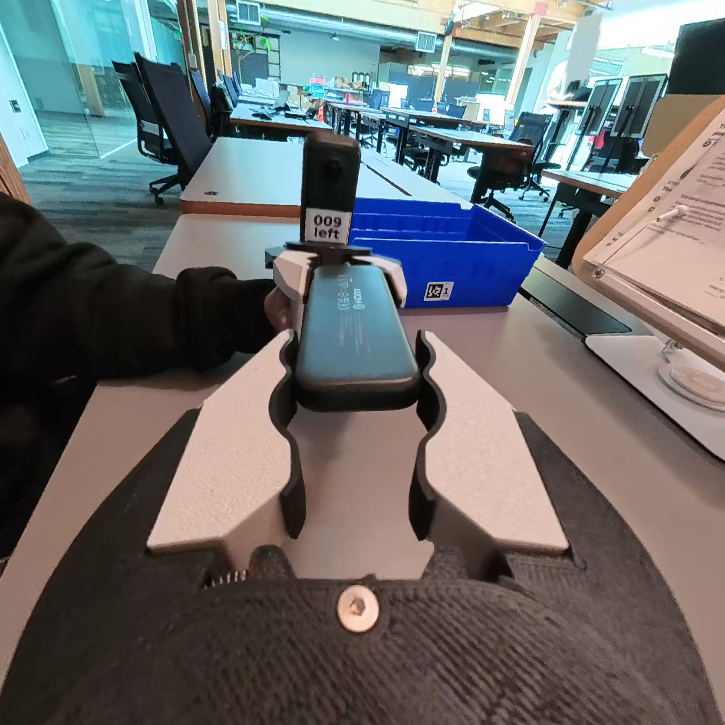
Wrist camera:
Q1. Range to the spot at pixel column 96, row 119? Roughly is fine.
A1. 4.6 m.

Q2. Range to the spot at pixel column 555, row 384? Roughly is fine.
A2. 0.4 m.

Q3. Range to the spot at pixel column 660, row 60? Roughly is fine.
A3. 4.8 m.

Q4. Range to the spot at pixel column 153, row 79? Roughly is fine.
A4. 1.0 m.

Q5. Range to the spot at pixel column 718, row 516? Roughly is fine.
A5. 0.3 m.

